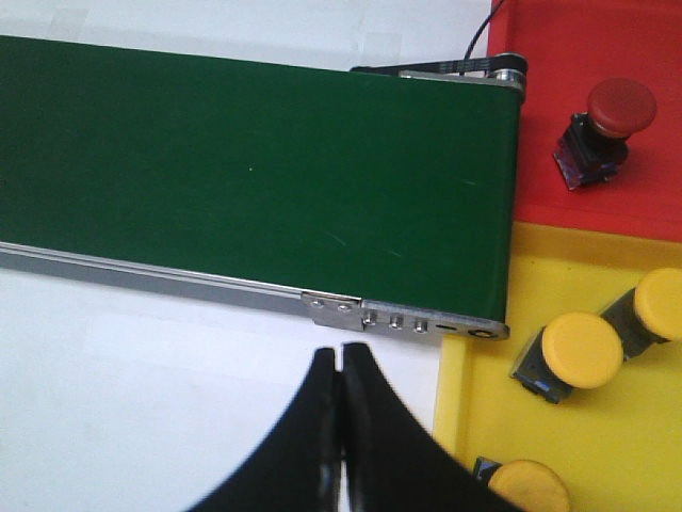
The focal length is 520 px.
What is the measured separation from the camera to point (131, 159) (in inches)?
12.95

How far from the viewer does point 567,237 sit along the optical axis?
33.9 centimetres

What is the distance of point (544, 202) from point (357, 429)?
32.9 centimetres

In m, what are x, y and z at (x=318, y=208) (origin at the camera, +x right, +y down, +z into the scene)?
(-0.011, -0.021, 0.309)

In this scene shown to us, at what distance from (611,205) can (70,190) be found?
1.170ft

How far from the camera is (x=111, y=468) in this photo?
0.33 metres

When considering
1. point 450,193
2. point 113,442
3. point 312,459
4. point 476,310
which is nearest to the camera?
point 312,459

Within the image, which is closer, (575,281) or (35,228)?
(35,228)

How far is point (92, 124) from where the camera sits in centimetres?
34.1

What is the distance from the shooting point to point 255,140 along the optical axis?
32.8 cm

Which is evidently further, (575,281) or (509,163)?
(575,281)

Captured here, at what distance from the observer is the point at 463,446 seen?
1.015 ft

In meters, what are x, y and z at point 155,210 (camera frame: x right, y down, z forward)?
(-0.109, -0.020, 0.316)

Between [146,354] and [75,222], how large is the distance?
0.329 ft

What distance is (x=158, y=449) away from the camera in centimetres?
33.4

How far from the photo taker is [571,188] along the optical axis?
14.50 inches

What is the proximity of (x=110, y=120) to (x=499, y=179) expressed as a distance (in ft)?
0.81

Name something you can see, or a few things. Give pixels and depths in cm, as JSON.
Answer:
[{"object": "yellow tray", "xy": [469, 396], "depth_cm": 32.3}, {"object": "red tray", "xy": [639, 43], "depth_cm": 41.4}]
